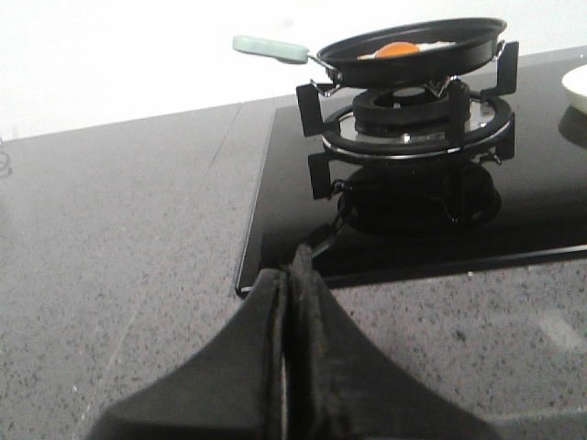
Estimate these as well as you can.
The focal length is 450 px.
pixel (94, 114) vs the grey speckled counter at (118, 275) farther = pixel (94, 114)
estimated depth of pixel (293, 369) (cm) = 9.7
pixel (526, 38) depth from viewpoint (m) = 0.674
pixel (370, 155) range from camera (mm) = 393
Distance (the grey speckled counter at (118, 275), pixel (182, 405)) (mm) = 266
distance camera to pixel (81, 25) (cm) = 67.0
